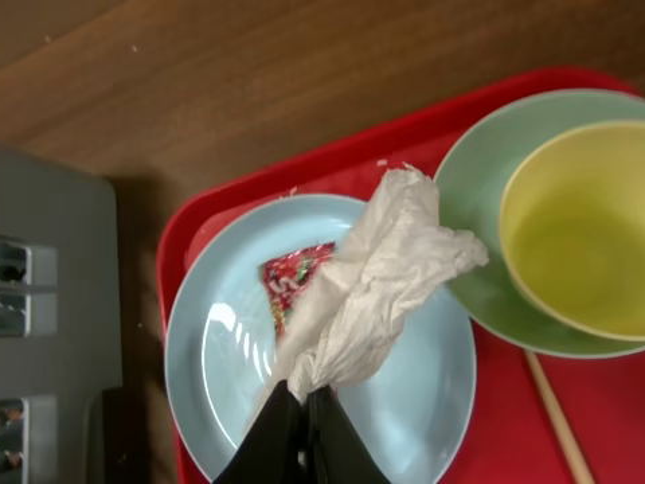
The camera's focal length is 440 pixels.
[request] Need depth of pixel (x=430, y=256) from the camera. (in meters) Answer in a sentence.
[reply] It's about 0.085 m away.
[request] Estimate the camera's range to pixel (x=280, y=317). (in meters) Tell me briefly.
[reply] About 0.269 m from the camera.
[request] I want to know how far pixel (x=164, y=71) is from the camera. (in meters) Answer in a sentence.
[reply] That's 0.356 m.
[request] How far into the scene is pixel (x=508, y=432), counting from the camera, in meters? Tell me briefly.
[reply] 0.225 m or so.
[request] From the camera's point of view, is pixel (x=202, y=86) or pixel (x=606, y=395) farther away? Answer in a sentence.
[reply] That's pixel (x=202, y=86).
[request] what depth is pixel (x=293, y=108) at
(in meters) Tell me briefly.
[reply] 0.308 m.
